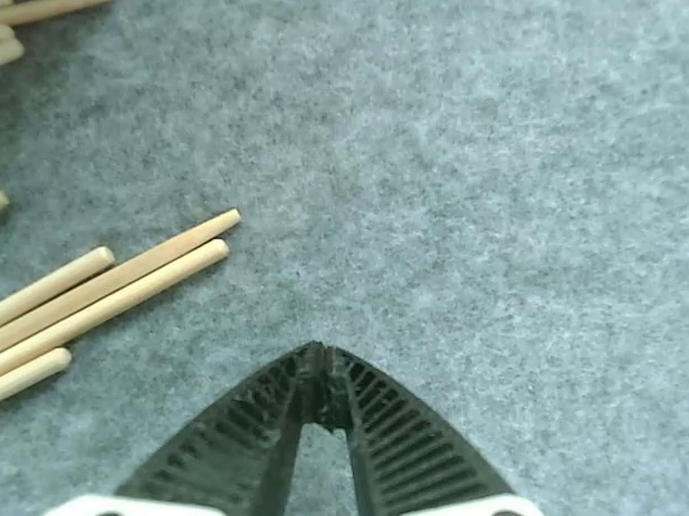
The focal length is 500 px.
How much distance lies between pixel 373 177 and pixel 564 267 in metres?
0.060

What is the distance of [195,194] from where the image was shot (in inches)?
5.79

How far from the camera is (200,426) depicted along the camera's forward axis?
0.088 meters

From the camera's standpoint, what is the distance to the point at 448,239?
142 millimetres

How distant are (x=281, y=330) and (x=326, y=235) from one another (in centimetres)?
2.9

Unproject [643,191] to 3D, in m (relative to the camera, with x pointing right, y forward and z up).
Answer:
(0.086, 0.142, 0.019)

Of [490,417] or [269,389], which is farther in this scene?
[490,417]

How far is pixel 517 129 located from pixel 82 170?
128 mm

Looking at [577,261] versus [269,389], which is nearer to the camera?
[269,389]

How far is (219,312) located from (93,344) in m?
0.035

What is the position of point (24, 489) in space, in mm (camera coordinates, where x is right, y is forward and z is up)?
(-85, 135, -61)

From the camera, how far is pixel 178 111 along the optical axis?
15.2cm

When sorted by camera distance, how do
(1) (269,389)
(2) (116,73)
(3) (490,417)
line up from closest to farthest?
1. (1) (269,389)
2. (3) (490,417)
3. (2) (116,73)

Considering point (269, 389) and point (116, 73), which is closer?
point (269, 389)

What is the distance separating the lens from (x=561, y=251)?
14.0 cm

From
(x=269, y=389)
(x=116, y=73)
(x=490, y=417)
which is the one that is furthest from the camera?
(x=116, y=73)

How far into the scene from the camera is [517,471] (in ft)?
0.430

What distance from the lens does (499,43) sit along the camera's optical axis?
0.497 ft

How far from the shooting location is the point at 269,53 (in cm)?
15.4

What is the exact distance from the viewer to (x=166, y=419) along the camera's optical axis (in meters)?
0.136

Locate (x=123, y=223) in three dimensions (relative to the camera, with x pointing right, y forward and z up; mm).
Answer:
(-63, 146, 10)

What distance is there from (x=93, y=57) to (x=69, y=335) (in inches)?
3.29

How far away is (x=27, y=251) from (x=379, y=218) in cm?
10.0
